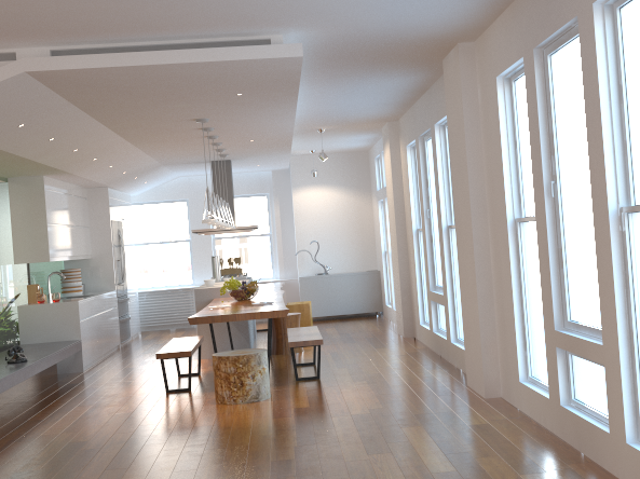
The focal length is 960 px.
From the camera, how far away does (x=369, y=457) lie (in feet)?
18.4

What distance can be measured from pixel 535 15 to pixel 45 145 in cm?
510

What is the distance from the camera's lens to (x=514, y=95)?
21.5 ft

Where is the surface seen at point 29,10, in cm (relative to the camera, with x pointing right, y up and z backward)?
(-163, 129, -549)

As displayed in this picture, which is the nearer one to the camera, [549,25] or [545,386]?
[549,25]

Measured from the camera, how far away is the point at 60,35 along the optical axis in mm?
6139

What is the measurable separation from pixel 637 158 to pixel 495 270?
272 centimetres

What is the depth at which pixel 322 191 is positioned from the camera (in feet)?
51.8

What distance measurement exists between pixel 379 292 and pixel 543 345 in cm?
924

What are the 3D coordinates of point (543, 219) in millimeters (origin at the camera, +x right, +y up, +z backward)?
(1342, 120, -5674)

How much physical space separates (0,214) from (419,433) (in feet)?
20.8

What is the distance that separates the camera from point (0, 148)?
8267 mm

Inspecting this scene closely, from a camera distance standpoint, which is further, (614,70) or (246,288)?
(246,288)

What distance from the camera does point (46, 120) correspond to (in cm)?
795

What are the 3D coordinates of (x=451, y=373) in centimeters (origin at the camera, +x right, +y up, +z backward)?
(119, -121, -859)

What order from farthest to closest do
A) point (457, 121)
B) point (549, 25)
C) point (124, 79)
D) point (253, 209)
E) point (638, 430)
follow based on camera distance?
point (253, 209), point (457, 121), point (124, 79), point (549, 25), point (638, 430)

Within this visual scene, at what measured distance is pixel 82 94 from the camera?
24.1 feet

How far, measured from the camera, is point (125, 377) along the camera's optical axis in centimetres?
1034

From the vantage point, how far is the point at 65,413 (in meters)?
8.23

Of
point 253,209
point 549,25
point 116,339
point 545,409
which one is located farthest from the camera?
point 253,209

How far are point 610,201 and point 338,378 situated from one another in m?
4.80

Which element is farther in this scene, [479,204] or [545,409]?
[479,204]

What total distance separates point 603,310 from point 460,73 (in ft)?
9.81
